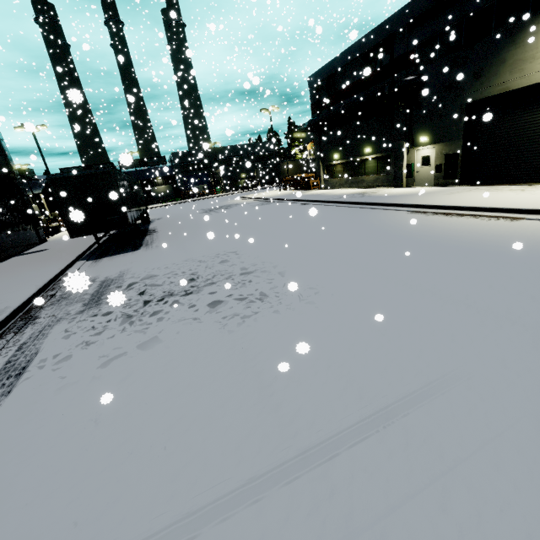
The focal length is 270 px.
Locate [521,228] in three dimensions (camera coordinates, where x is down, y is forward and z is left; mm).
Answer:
(-1239, 8008, -7470)

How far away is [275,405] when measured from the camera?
3236mm

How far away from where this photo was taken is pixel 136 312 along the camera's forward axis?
6.43m

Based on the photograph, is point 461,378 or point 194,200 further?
point 194,200

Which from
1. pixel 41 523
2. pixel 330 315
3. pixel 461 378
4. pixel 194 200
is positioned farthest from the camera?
pixel 194 200

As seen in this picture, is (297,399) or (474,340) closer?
(297,399)

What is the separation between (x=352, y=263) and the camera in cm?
734

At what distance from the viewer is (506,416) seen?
2672mm

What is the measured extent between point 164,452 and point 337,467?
1.77 metres

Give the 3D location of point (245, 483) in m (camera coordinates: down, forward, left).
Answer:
(1.94, 2.45, 0.23)

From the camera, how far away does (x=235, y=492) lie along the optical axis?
239 centimetres

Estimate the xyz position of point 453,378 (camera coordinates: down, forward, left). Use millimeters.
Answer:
(1290, 3213, -2184)

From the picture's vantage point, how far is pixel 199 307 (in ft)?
20.2

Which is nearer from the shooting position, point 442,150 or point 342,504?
point 342,504

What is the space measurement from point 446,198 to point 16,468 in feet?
52.5

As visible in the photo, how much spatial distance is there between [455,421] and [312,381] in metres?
1.52

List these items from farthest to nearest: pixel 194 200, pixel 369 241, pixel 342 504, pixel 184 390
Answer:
pixel 194 200, pixel 369 241, pixel 184 390, pixel 342 504

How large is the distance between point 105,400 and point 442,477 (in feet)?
11.4

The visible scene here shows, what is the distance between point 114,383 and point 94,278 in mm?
7380

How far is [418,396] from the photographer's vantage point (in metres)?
3.04

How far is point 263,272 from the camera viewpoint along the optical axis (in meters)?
7.71

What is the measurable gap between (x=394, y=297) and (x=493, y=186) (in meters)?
15.0

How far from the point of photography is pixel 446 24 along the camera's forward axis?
50.0ft
